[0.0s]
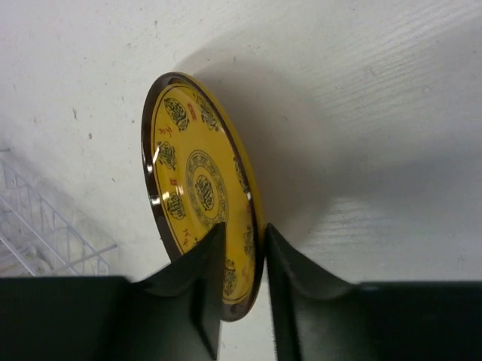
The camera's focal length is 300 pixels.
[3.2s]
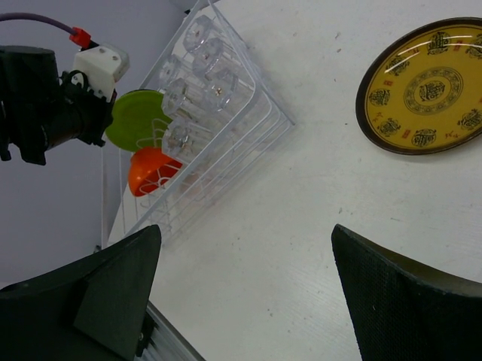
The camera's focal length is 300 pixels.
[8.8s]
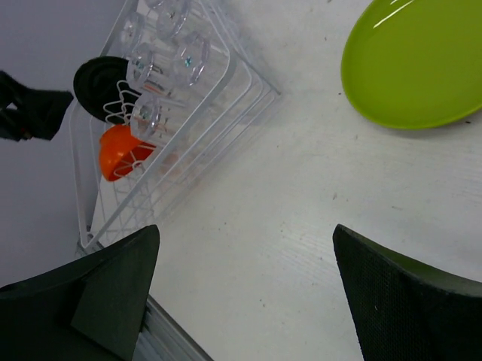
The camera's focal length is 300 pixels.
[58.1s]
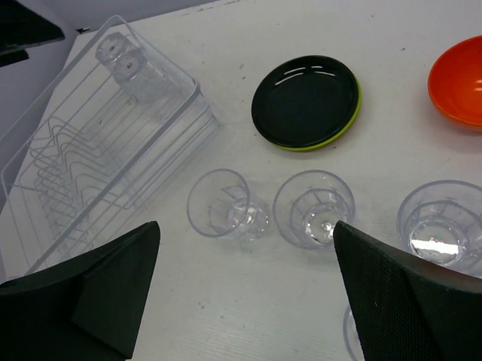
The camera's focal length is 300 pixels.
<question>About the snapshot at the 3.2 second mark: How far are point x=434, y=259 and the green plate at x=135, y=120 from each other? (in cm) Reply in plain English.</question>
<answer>Roughly 54.2 centimeters in a straight line.</answer>
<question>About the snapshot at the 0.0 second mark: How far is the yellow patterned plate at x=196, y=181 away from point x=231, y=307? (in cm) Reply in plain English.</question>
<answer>roughly 8.2 centimeters</answer>
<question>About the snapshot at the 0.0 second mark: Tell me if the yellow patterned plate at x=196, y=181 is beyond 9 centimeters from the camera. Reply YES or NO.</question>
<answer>YES.</answer>
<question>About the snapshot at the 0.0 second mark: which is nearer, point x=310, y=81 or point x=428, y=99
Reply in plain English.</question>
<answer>Looks like point x=428, y=99.</answer>
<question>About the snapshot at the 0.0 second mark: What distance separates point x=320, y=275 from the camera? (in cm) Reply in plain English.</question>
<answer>8.2 centimeters.</answer>
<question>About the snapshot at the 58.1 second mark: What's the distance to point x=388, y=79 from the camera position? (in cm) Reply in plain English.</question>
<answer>40.2 centimeters.</answer>
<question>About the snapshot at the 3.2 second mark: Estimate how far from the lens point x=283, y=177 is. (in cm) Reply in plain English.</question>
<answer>42.5 centimeters, roughly.</answer>
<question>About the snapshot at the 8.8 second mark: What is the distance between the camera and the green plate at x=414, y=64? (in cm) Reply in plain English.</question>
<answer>Its depth is about 26.5 centimeters.</answer>
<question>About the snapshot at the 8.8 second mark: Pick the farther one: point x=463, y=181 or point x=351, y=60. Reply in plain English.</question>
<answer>Point x=351, y=60 is the farther one.</answer>
